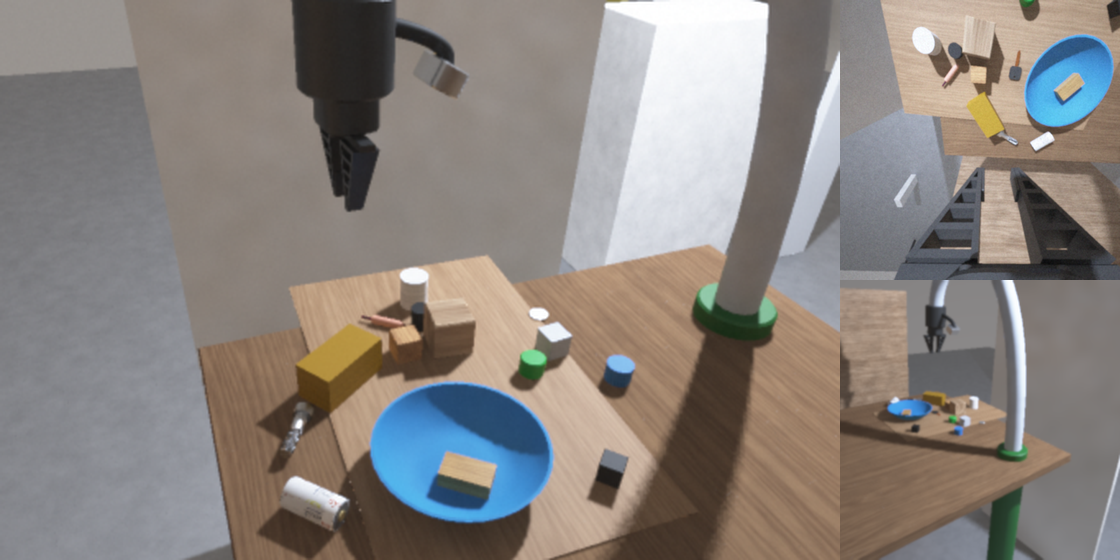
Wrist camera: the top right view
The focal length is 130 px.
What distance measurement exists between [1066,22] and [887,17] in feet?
0.991

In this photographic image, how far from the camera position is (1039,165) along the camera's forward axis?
77.3 centimetres

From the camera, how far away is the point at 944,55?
0.245 meters

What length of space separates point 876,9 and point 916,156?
1178 mm

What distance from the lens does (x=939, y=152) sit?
4.572 feet

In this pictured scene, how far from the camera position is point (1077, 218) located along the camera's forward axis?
500 millimetres

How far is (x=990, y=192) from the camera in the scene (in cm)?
59.2

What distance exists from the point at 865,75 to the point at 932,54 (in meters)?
0.458

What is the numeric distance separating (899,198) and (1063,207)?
139.7cm

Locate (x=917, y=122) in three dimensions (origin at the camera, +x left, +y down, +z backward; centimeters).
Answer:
(58.0, -16.1, -123.4)

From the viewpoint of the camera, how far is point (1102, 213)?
0.517m

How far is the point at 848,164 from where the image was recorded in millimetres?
1527

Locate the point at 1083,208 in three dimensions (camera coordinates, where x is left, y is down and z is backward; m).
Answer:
(-0.445, 0.296, -0.535)

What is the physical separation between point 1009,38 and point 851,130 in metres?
0.570

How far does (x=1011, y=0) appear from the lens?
20.3 centimetres

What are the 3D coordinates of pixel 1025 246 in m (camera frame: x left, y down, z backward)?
(-0.152, 0.351, -0.416)

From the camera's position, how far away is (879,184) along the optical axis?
167.3cm
